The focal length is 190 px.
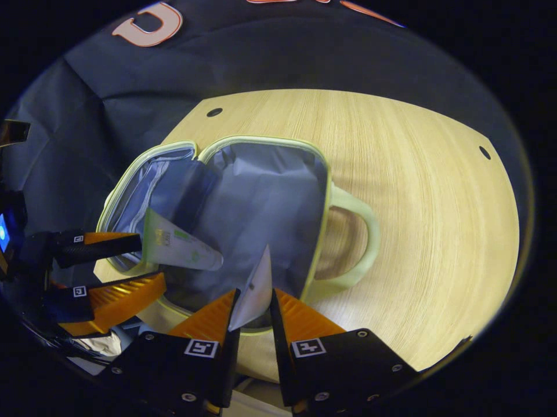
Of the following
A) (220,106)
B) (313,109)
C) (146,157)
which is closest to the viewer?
(146,157)

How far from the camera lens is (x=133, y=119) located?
21.10 inches

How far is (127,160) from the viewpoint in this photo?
23.38 inches

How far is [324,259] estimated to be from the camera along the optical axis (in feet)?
0.787

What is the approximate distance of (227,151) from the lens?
307 mm

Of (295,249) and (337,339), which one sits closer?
(337,339)

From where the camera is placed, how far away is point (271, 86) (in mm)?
478

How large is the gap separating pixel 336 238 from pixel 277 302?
0.508 feet

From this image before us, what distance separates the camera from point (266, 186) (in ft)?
0.996

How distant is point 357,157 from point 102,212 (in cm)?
52.5

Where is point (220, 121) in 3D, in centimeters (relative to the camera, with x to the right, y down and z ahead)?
(-15.0, -27.5, 45.2)

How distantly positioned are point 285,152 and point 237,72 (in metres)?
0.428

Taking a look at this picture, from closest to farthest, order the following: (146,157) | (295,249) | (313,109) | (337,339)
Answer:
(337,339)
(295,249)
(146,157)
(313,109)

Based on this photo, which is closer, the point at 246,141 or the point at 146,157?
the point at 246,141

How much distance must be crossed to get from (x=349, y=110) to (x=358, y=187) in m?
0.257

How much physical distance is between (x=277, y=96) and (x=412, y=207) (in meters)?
0.480

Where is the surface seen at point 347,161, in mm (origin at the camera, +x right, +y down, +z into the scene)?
(124, -93, 306)

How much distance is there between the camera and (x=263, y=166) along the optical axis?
0.313m

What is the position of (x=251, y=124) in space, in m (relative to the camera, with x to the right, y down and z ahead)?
(-0.059, -0.234, 0.413)

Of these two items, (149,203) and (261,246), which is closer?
(261,246)

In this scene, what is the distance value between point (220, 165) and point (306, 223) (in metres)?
0.189

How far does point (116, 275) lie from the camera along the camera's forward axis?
290mm

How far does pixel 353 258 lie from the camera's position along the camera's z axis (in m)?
0.232
